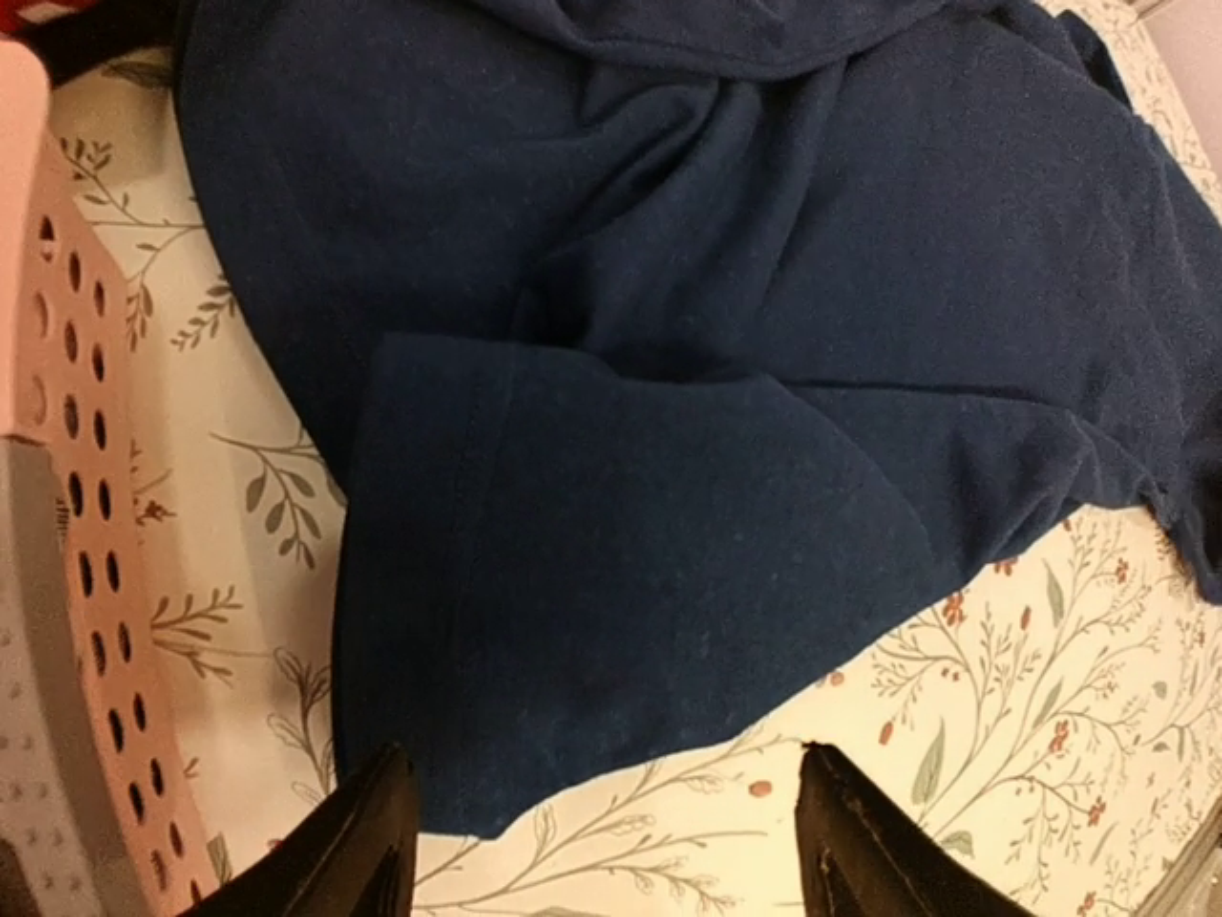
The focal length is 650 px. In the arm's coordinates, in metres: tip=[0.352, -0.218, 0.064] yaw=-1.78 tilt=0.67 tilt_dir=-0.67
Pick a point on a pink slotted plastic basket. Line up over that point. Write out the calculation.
Pink slotted plastic basket: at (121, 801)
Spot straight below the gripper: (544, 714)
Gap right in the picture: about -0.084 m
Gap up in the picture: about -0.011 m
Picture right, in the arm's axes = (cos(yaw), sin(yaw)) = (cos(-1.78), sin(-1.78)) = (-0.208, -0.978)
Picture up, in the arm's axes = (-sin(yaw), cos(yaw)) = (0.978, -0.208)
Move = gap right * picture right + gap up * picture up = -0.084 * (-0.208, -0.978) + (-0.011) * (0.978, -0.208) = (0.007, 0.084) m
New position = tip + move = (0.352, -0.218) + (0.007, 0.084) = (0.359, -0.134) m
Distance to move = sqrt(0.007^2 + 0.084^2) = 0.084 m
Lined up before moving (within 0.02 m)? 0.084 >= 0.02, so no
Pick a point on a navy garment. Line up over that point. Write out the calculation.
Navy garment: at (694, 329)
Spot straight below the gripper: (544, 714)
Gap right in the picture: about 0.042 m
Gap up in the picture: about 0.093 m
Picture right, in the arm's axes = (cos(yaw), sin(yaw)) = (cos(-1.78), sin(-1.78)) = (-0.208, -0.978)
Picture up, in the arm's axes = (-sin(yaw), cos(yaw)) = (0.978, -0.208)
Move = gap right * picture right + gap up * picture up = 0.042 * (-0.208, -0.978) + 0.093 * (0.978, -0.208) = (0.082, -0.060) m
New position = tip + move = (0.352, -0.218) + (0.082, -0.060) = (0.434, -0.278) m
Distance to move = sqrt(0.082^2 + (-0.060)^2) = 0.102 m
Lined up before moving (within 0.02 m)? 0.102 >= 0.02, so no
